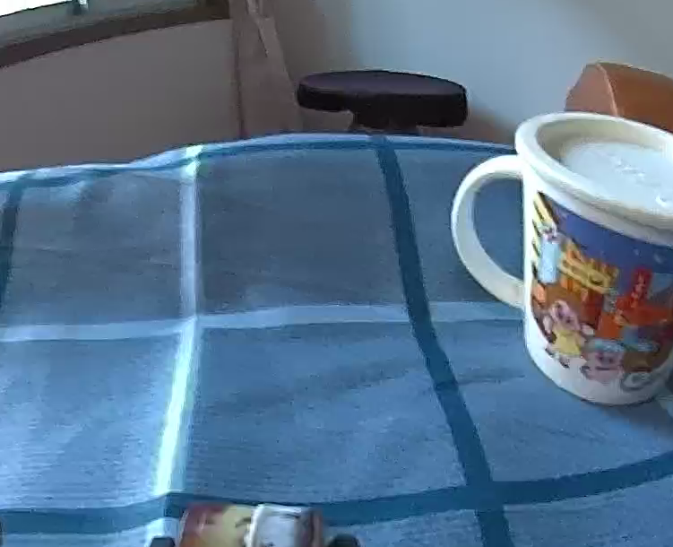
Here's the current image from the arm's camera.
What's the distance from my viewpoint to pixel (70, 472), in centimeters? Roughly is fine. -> 16 cm
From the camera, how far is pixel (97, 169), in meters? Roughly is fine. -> 0.29 m
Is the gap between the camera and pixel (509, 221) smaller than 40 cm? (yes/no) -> yes
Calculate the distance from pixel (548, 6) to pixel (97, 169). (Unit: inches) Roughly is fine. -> 87 in
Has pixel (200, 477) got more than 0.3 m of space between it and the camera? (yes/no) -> no
